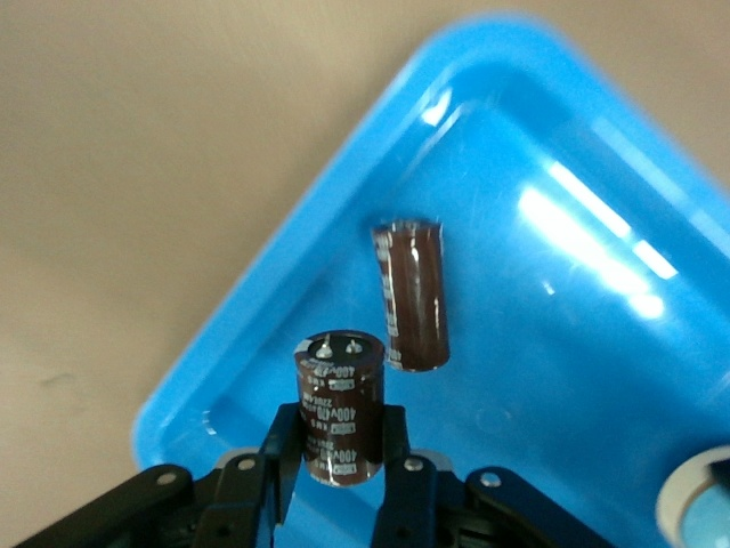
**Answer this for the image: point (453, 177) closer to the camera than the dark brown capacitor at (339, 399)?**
No

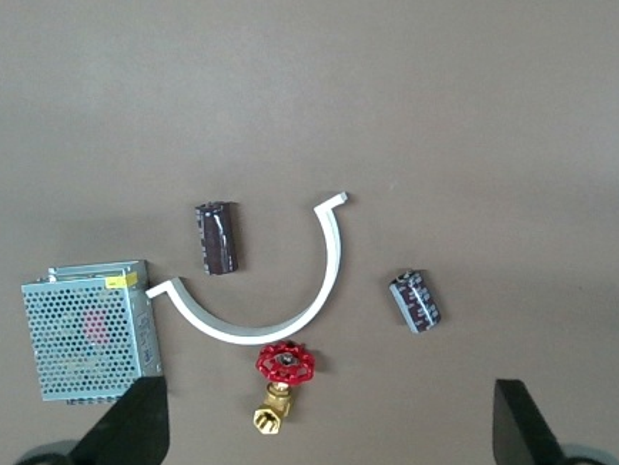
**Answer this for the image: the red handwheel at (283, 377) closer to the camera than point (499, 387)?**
No

